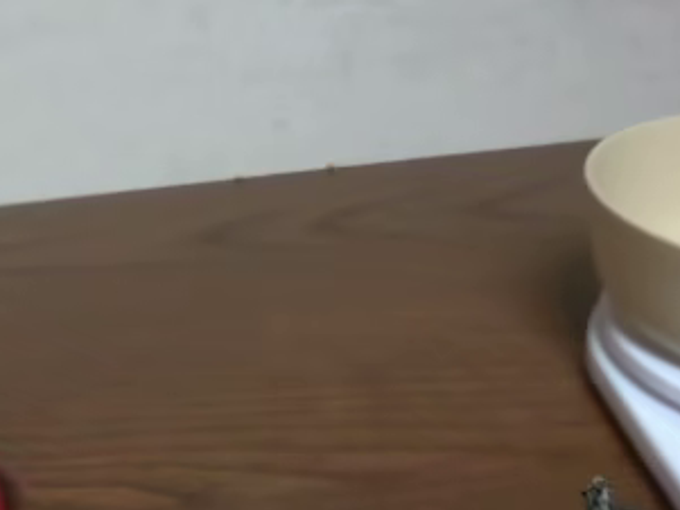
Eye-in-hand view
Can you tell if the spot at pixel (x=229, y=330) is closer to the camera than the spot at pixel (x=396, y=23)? Yes.
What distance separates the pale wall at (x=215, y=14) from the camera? About 54.6cm.
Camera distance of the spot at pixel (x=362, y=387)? About 37.2cm.
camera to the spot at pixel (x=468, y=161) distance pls About 61.6cm.
